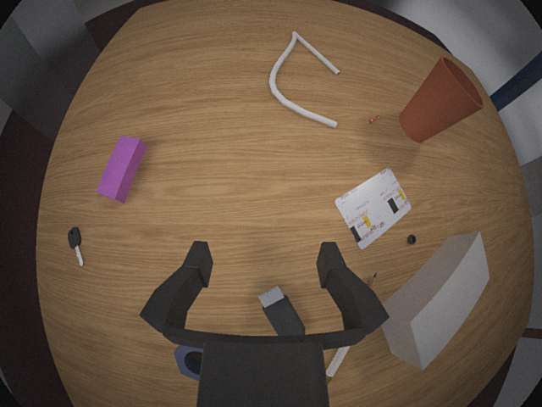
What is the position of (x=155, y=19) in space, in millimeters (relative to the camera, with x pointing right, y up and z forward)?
(-246, 390, 245)

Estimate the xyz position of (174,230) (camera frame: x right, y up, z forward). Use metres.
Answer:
(-0.084, -0.023, 0.160)

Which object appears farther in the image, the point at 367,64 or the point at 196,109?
the point at 367,64

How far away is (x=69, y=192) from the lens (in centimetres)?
15.3

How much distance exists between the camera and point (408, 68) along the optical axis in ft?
0.88

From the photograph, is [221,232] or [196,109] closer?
[221,232]

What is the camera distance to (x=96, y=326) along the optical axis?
124 mm

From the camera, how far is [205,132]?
18.4 cm

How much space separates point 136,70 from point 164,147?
16.8cm

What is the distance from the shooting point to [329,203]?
17.9cm

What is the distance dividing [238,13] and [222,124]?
292mm

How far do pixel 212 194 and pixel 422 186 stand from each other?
24.0 centimetres

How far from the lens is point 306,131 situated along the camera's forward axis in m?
0.20

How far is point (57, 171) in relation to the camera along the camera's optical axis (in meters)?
0.15

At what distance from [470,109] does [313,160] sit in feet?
0.62

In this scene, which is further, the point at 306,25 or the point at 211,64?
the point at 306,25

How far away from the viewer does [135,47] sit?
0.22 m
